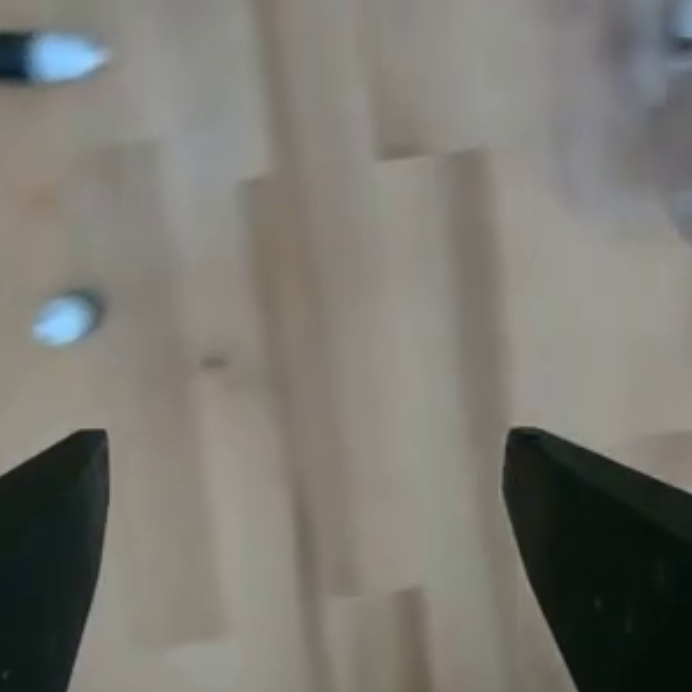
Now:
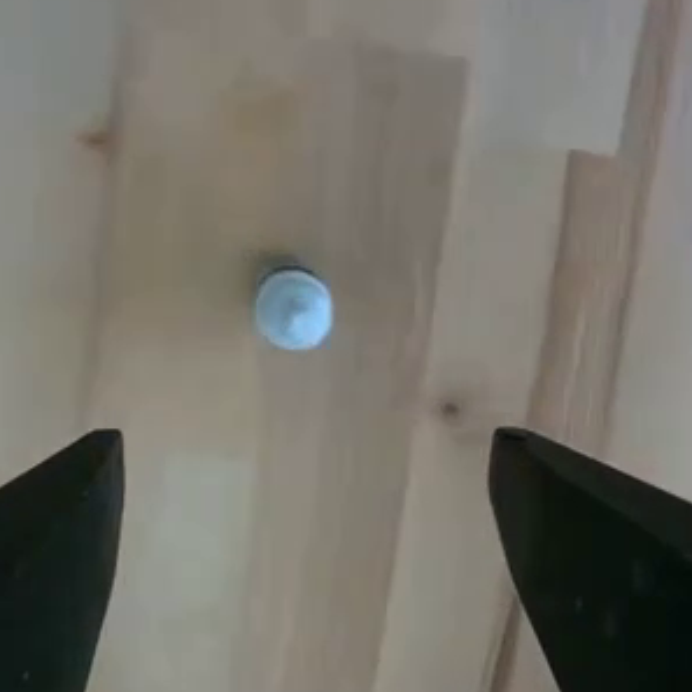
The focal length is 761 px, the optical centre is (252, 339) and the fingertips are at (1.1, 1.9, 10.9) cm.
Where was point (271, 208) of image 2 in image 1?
[61, 260]
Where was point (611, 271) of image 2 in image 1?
[291, 250]
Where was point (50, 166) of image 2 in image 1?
out of view
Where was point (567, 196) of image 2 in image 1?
[244, 209]
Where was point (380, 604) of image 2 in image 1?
[207, 506]
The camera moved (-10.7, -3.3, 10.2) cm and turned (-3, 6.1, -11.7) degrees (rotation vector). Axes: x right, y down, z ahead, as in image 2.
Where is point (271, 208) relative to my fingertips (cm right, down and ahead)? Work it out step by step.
Same point in image 1: (61, 260)
Lens distortion: small
With the camera's turn undone = (61, 260) rotated by (3, -6.1, 11.7) degrees = (-4, 169)
Disparity in x = -4 - 271 = -275 px
Pixels from centre = -4 - 252 = -256 px
Depth = (focal length * move right - pixels from centre * move ahead) / disparity = (761 * (-10.7) - (-256) * 10.2) / (-275) = (-8142.7 - (-2611.2)) / (-275) = -5531.5 / (-275) = 20.1 cm
Right of the camera = (x - centre x) * depth / focal length = (271 - 252) * 20.1 / 761 = 0.5 cm
Down from the camera = (y - centre y) * depth / focal length = (208 - 339) * 20.1 / 761 = -3.5 cm
From the fingertips = (right, down, depth) - fingertips = (0.5, -3.5, 20.1) - (1.1, 1.9, 10.9) = (-0.6, -5.4, 9.2) cm
Is that point where the fingertips would close? no
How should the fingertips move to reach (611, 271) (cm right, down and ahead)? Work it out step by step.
Same point in image 1: (291, 250)
Lens distortion: small
With the camera's turn undone = (291, 250) rotated by (3, -6.1, 11.7) degrees = (232, 211)
Disparity in x = 232 - 611 = -379 px
Pixels from centre = 232 - 252 = -20 px
Depth = (focal length * move right - pixels from centre * move ahead) / disparity = (761 * (-10.7) - (-20) * 10.2) / (-379) = (-8142.7 - (-204)) / (-379) = -7938.7 / (-379) = 20.9 cm
Right of the camera = (x - centre x) * depth / focal length = (611 - 252) * 20.9 / 761 = 9.9 cm
Down from the camera = (y - centre y) * depth / focal length = (271 - 339) * 20.9 / 761 = -1.9 cm
From the fingertips = (right, down, depth) - fingertips = (9.9, -1.9, 20.9) - (1.1, 1.9, 10.9) = (8.8, -3.8, 10.0) cm
Is that point where the fingertips would close? no
